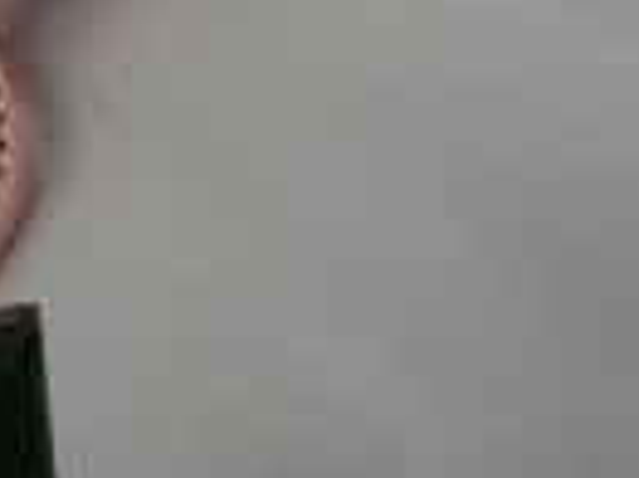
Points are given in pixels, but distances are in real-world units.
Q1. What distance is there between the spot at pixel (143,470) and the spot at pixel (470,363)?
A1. Straight line: 5.2 cm.

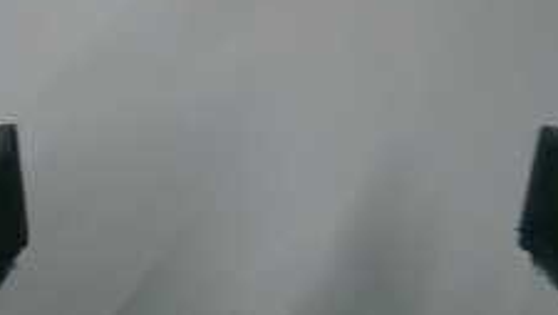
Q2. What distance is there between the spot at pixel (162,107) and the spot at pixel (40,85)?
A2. Straight line: 3.8 cm.

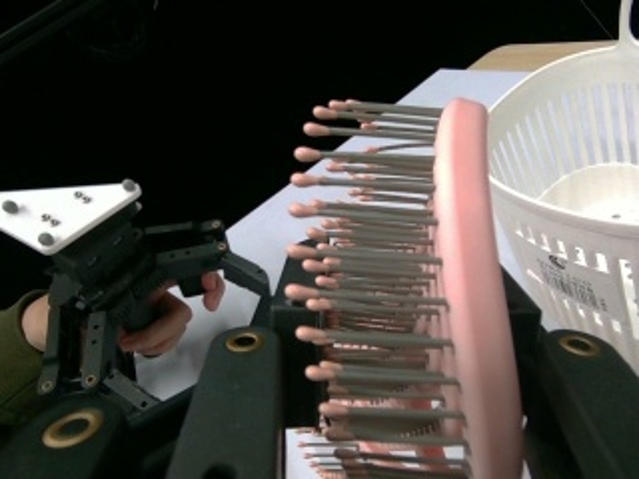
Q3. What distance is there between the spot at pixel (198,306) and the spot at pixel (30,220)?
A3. Straight line: 21.1 cm.

